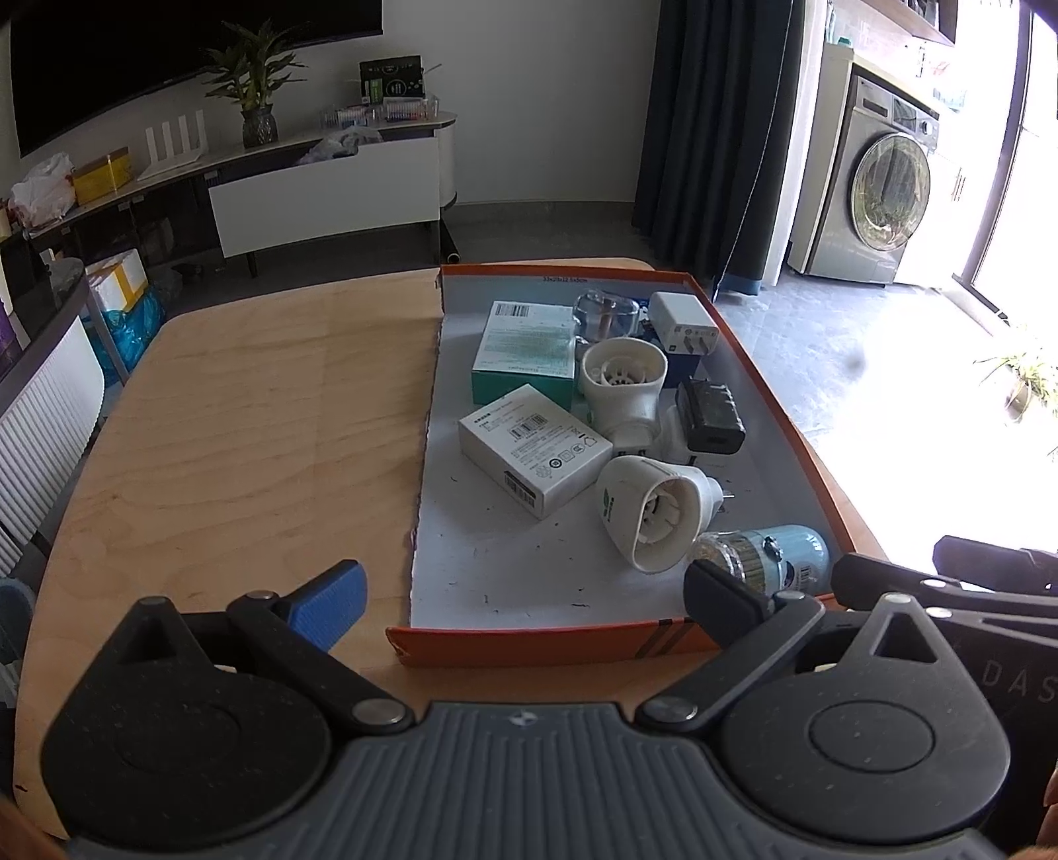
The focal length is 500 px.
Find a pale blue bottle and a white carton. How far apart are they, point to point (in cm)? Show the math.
Pale blue bottle: at (787, 556), depth ≈ 20.8 cm
White carton: at (529, 450), depth ≈ 27.6 cm
Offset across the image ≈ 13.2 cm
Depth offset = 27.6 − 20.8 = 6.8 cm
Straight-line distance = √(offset across the image² + depth offset²) = √(13.2² + 6.8²) = 14.8 cm
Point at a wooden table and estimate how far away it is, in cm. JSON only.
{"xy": [232, 430], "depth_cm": 31.8}
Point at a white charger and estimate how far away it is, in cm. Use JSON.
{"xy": [685, 325], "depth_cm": 32.3}
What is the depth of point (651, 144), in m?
1.33
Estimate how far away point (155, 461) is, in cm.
29.3
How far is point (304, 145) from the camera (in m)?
0.99
